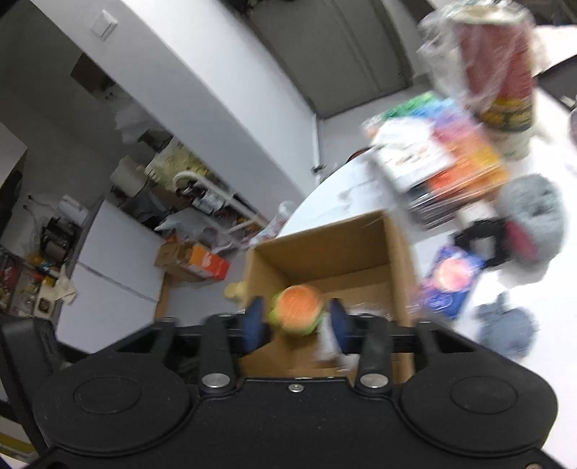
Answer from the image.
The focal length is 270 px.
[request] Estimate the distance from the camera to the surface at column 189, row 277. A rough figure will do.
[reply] I'd estimate 1.6 m.
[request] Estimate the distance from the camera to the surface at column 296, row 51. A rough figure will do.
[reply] I'd estimate 1.4 m.
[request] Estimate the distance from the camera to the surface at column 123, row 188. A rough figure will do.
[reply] I'd estimate 1.6 m.
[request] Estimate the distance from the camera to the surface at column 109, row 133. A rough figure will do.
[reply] I'd estimate 1.7 m.
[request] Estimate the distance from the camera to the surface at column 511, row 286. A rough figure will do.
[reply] I'd estimate 0.2 m.
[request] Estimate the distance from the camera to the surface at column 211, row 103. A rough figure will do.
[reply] I'd estimate 0.8 m.
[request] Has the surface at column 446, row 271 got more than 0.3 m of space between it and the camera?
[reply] No.
